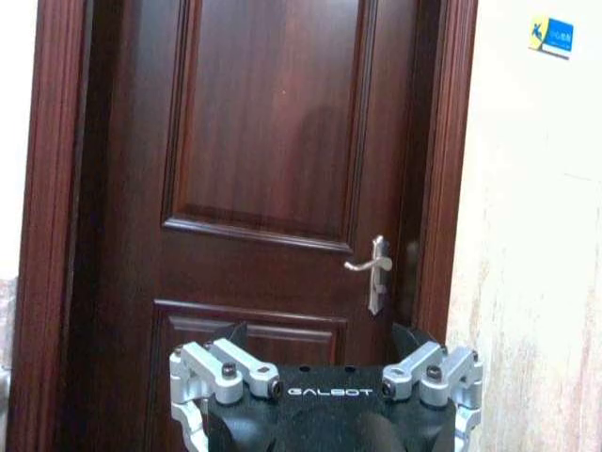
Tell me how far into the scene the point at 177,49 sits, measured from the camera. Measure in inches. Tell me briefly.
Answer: The range from the camera to the point at 177,49 is 24 inches.
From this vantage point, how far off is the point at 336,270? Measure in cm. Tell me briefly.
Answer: In this image, the depth of the point at 336,270 is roughly 68 centimetres.
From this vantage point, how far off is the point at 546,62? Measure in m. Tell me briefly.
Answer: Relative to the camera, the point at 546,62 sits at a depth of 0.74 metres.
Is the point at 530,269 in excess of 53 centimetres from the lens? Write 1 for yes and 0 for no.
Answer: 1
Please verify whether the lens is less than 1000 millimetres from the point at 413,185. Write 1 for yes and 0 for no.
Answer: 1
